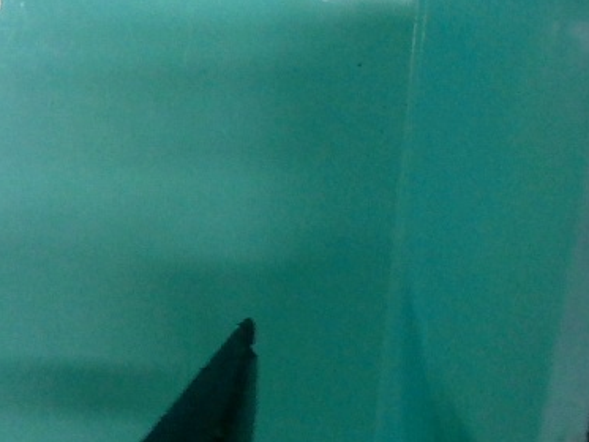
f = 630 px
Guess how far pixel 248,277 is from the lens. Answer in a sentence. Looking through the camera, pixel 248,277 is about 15.3 cm away.
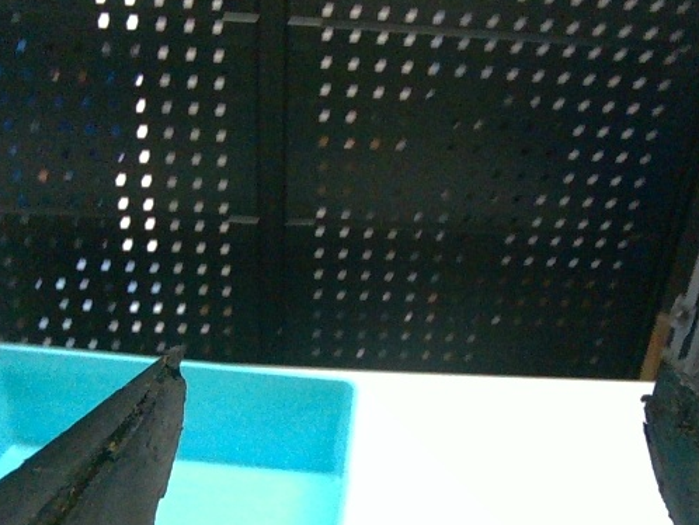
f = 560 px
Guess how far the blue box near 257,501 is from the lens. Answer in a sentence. Looking through the camera, the blue box near 257,501 is about 44.8 cm away.
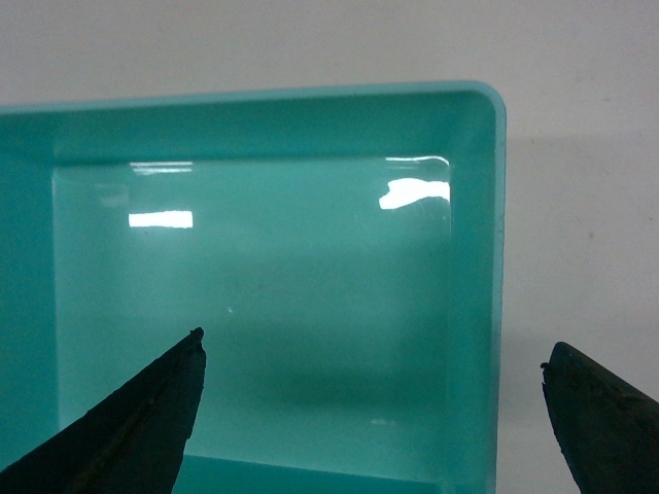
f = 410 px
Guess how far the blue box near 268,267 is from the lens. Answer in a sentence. Looking through the camera, the blue box near 268,267 is about 28.2 cm away.
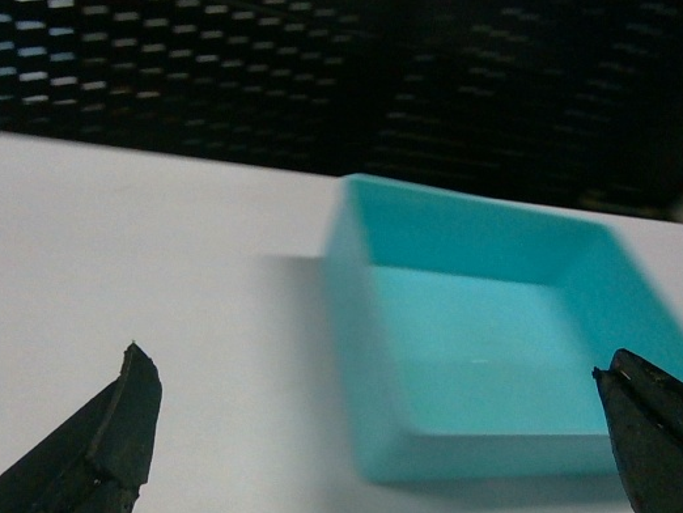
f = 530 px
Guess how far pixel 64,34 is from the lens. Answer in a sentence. Looking through the camera, pixel 64,34 is about 66.4 cm away.
